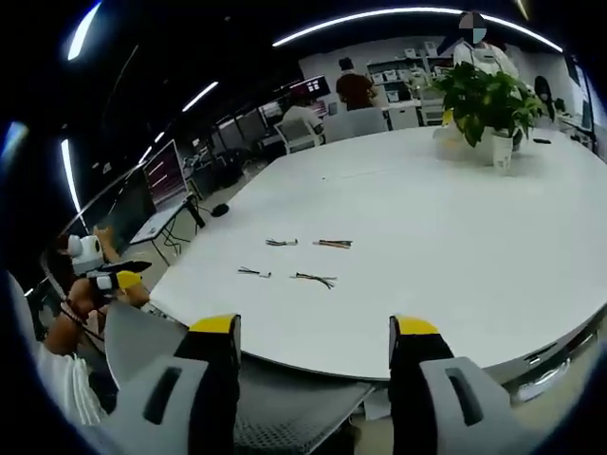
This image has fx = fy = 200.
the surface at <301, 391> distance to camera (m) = 0.195
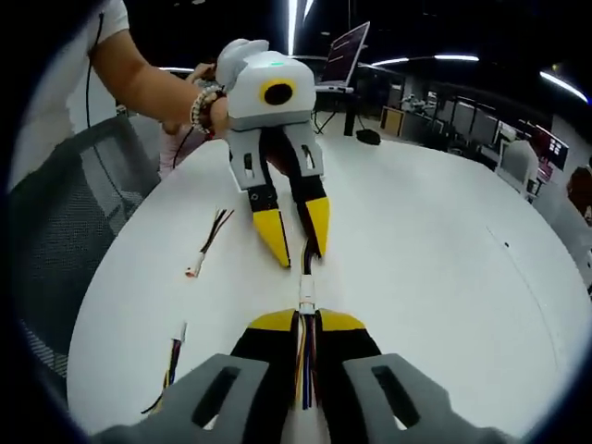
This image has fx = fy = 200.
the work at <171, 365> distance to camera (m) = 0.089
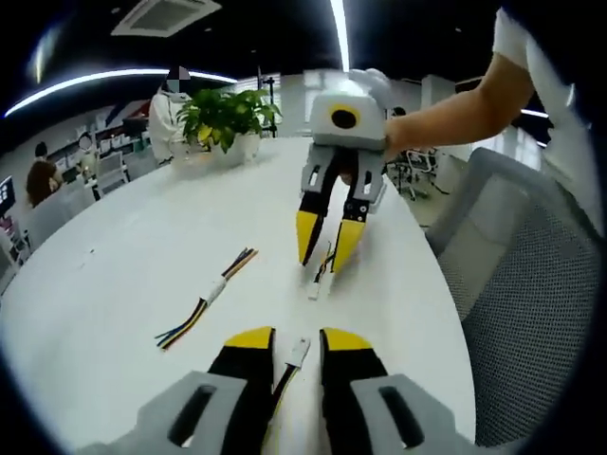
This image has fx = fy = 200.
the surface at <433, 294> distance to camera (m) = 0.179
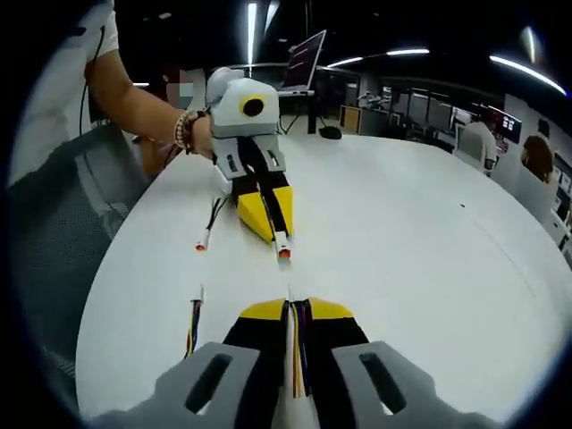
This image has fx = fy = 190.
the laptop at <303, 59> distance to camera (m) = 0.532
